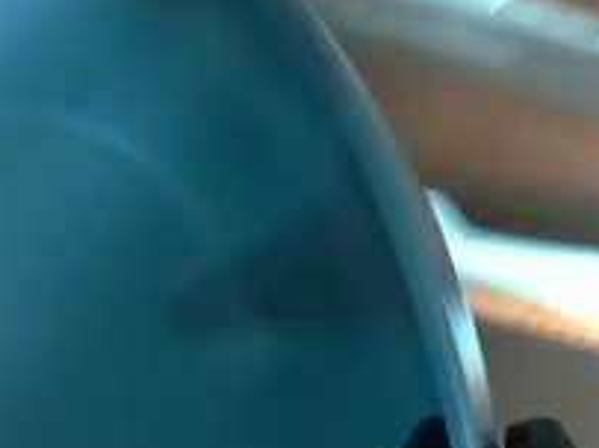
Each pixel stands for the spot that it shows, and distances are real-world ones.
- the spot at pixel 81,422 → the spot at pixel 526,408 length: 0.208 meters
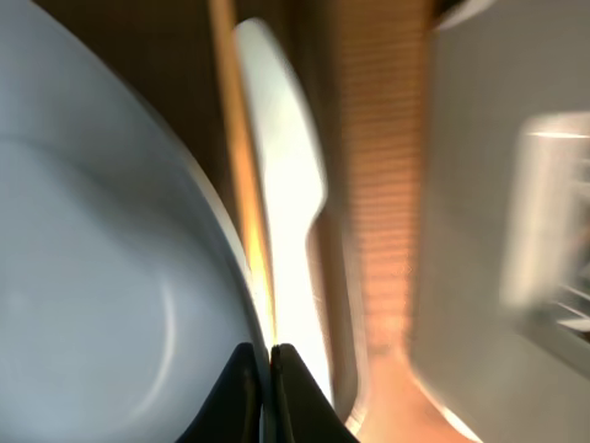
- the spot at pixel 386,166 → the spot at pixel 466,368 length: 0.082 meters
